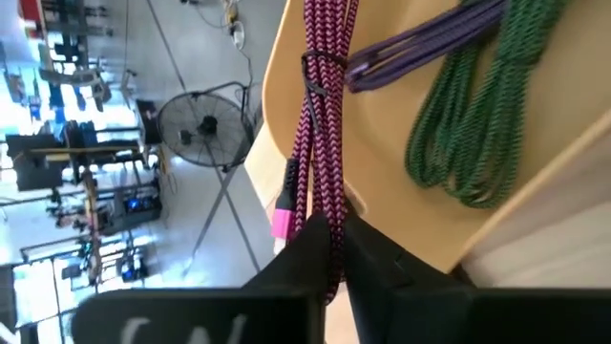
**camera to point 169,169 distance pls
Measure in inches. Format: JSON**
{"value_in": 146.7}

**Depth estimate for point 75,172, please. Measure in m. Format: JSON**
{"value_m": 3.594}

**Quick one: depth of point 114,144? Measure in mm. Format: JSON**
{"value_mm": 3782}

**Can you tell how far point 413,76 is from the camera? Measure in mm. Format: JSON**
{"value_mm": 190}

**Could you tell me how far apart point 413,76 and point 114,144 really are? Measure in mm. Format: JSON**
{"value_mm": 4364}

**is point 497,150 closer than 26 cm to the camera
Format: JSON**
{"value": true}

